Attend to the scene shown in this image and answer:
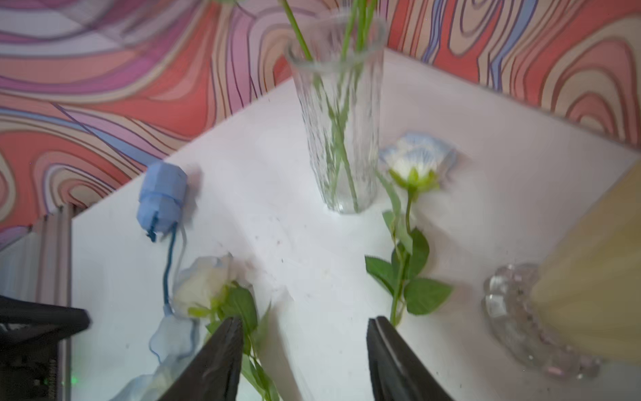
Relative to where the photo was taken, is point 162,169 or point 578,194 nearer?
point 578,194

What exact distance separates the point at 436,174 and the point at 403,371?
9.73 inches

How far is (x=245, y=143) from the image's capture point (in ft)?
1.404

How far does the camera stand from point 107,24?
33.3 cm

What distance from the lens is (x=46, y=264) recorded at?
1.163ft

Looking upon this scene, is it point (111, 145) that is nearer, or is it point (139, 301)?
point (139, 301)

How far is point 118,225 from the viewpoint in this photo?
0.376 meters

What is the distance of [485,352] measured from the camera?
22.3 centimetres

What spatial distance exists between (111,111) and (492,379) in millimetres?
639

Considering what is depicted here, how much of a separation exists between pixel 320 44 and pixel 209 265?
24.3cm

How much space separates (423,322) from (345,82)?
0.756ft

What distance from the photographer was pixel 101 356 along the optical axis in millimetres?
271

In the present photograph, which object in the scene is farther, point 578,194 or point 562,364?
point 578,194

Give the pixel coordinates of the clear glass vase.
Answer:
(341, 119)

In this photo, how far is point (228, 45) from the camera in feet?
1.470

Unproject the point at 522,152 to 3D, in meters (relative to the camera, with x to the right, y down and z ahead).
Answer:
(0.274, -0.061, 0.325)

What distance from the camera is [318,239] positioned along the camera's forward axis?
30.5cm

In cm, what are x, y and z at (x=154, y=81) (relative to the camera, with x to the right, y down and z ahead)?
(-31.0, -20.7, 40.8)
